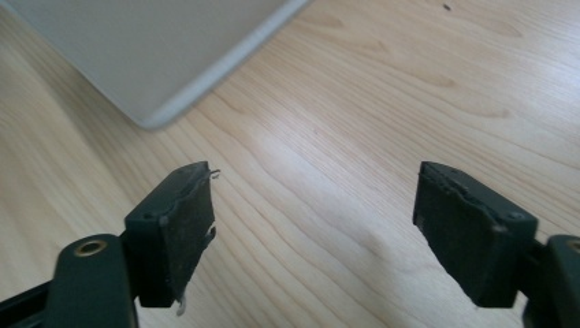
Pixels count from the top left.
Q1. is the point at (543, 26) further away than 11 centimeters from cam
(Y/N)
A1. Y

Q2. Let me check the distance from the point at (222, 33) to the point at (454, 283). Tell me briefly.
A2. Somewhere around 18.8 centimeters.

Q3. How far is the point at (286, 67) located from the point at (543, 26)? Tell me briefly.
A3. About 16.8 centimeters, straight-line.

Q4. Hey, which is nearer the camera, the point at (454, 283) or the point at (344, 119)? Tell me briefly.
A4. The point at (454, 283) is nearer.

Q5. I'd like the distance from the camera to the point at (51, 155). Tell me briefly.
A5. The camera is 17.4 centimeters from the point at (51, 155).

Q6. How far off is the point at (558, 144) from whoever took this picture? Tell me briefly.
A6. Looks like 15.8 centimeters.

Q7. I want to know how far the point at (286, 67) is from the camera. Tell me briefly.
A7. Roughly 18.9 centimeters.

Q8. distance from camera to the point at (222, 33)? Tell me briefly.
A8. 18.7 centimeters.

